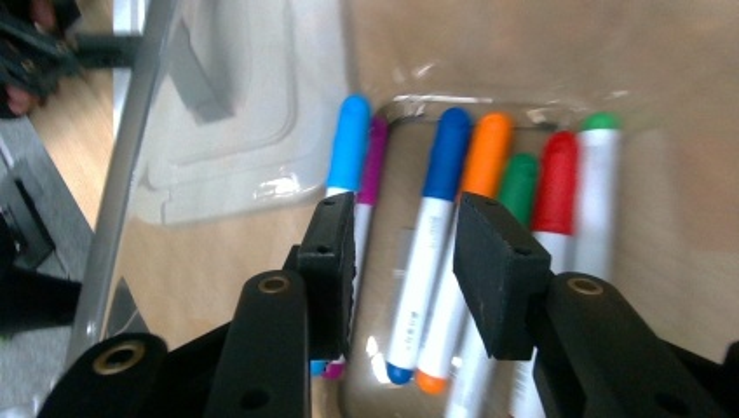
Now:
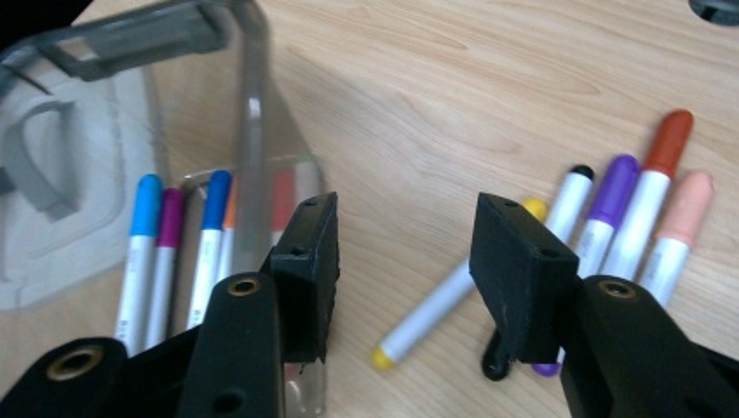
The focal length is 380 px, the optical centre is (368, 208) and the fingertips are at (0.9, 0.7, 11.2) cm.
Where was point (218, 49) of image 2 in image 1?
out of view
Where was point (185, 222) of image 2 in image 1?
[384, 166]
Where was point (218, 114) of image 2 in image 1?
[438, 11]
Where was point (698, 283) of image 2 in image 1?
out of view
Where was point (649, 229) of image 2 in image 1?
out of view
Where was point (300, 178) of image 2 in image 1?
[593, 153]
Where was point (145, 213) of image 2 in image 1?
[348, 156]
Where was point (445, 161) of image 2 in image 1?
out of view
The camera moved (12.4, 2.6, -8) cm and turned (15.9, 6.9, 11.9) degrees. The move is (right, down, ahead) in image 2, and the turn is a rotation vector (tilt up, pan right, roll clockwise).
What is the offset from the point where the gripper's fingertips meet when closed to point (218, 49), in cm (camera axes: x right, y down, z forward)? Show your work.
In image 1: out of view, so can't triangulate
Depth by eye ≈ 20.1 cm
Right of the camera = (x - centre x) × depth / focal length = (218 - 368) × 20.1 / 380 = -7.9 cm
Down from the camera = (y - centre y) × depth / focal length = (49 - 208) × 20.1 / 380 = -8.4 cm
From the fingertips = (right, down, depth) - fingertips = (-7.9, -8.4, 20.1) - (0.9, 0.7, 11.2) = (-8.8, -9.1, 8.9) cm
Between the fingers? no
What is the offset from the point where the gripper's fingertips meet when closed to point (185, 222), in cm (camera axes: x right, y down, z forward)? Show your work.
In image 1: (384, 166)
Lens distortion: small
Without the rotation = (384, 166) rotated by (-15.9, -6.9, -11.9) degrees = (340, 274)
Shift in x = 340 - 185 = 155 px
Pixels from centre = 340 - 368 = -28 px
Depth = (focal length × move right - pixels from centre × move ahead) / shift = (380 × 12.4 - (-28) × (-8)) / 155 = (4712 - 224) / 155 = 4488 / 155 = 29.0 cm
Right of the camera = (x - centre x) × depth / focal length = (185 - 368) × 29.0 / 380 = -14.0 cm
Down from the camera = (y - centre y) × depth / focal length = (222 - 208) × 29.0 / 380 = 1.1 cm
From the fingertips = (right, down, depth) - fingertips = (-14.0, 1.1, 29.0) - (0.9, 0.7, 11.2) = (-14.9, 0.4, 17.8) cm
Between the fingers? no
